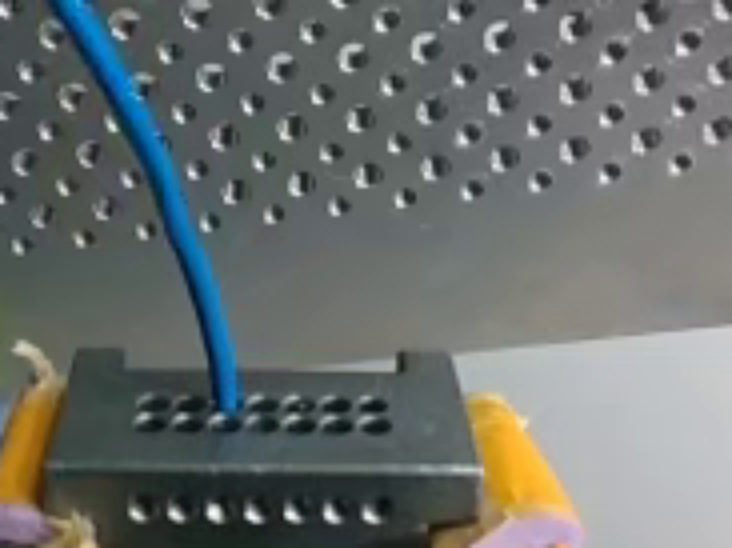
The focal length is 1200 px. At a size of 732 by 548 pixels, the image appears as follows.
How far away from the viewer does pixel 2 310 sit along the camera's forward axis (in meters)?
0.386

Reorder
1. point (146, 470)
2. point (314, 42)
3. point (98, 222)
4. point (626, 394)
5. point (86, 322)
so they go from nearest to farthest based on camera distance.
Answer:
point (146, 470) → point (314, 42) → point (98, 222) → point (86, 322) → point (626, 394)

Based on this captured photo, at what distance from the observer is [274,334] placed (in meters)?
0.400

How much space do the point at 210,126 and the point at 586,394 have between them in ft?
0.702

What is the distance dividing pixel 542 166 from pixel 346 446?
0.257 metres

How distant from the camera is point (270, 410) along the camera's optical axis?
0.121 metres

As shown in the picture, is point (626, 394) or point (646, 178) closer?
point (646, 178)

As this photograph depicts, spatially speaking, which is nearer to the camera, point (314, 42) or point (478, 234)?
point (314, 42)

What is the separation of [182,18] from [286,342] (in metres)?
0.124

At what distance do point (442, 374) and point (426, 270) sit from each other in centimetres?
25.9

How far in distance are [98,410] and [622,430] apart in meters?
0.412

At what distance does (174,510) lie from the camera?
0.114m

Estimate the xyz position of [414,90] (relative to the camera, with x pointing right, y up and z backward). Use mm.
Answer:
(14, 52, -343)

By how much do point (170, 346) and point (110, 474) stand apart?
293 millimetres

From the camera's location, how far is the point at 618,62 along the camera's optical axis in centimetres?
34.2

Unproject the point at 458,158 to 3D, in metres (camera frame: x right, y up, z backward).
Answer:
(0.027, 0.034, -0.359)

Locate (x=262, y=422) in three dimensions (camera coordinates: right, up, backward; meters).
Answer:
(-0.010, -0.015, -0.119)

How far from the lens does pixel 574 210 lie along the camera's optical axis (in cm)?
37.4

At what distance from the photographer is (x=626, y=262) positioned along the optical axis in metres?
0.388

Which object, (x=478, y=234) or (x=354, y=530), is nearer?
(x=354, y=530)

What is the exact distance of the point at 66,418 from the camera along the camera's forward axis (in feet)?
0.385

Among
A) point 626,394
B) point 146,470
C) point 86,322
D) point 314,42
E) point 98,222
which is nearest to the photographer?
point 146,470

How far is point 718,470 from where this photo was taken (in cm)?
52.8
